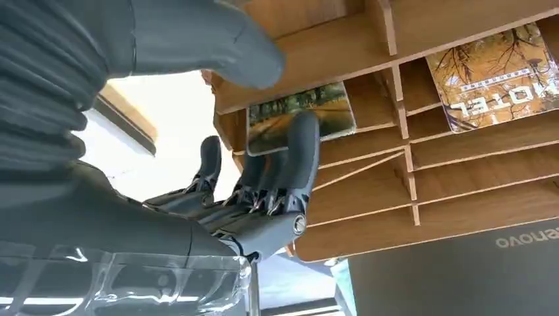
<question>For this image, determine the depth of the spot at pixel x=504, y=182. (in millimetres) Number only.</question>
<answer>190</answer>
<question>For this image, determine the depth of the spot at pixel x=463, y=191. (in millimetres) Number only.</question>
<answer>194</answer>
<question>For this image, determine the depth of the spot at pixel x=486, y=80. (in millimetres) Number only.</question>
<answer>149</answer>
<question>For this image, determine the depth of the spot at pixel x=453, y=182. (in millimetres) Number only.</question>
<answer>198</answer>
